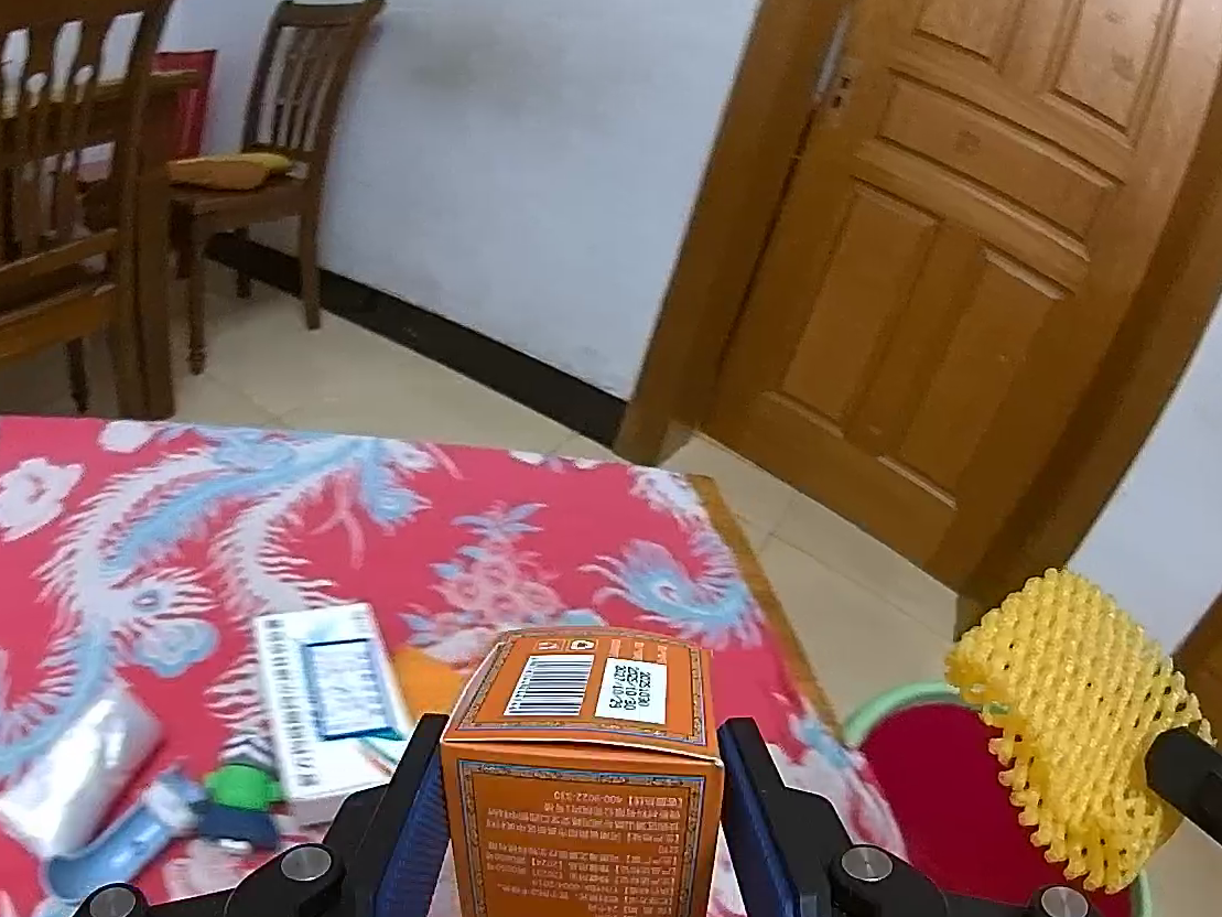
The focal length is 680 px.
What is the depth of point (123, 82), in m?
0.62
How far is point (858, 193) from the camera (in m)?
1.25
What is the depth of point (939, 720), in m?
0.41
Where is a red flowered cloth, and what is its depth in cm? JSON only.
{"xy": [36, 561], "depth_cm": 26.0}
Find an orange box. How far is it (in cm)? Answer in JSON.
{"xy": [582, 755], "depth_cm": 9.9}
